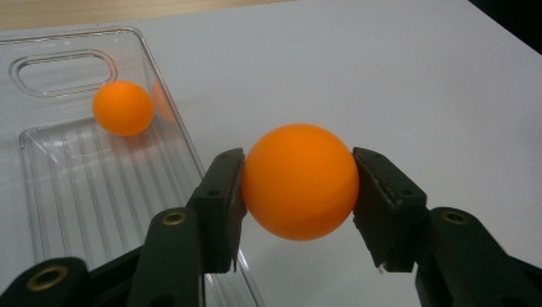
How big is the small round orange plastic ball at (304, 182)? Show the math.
Actual size ≈ 3.6 cm
Edge pixels: (242, 182), (358, 182)
Size in pixels = 358 - 242 = 116 px
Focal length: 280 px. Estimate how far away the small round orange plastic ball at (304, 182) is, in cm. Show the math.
Distance = focal length × actual size / size in pixels = 280 × 3.6 / 116 = 8.7 cm
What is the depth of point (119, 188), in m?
0.20
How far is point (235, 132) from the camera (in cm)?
24.3
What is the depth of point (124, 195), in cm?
19.4
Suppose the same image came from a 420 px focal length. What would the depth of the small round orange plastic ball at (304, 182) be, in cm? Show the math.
Distance = focal length × actual size / size in pixels = 420 × 3.6 / 116 = 13.0 cm
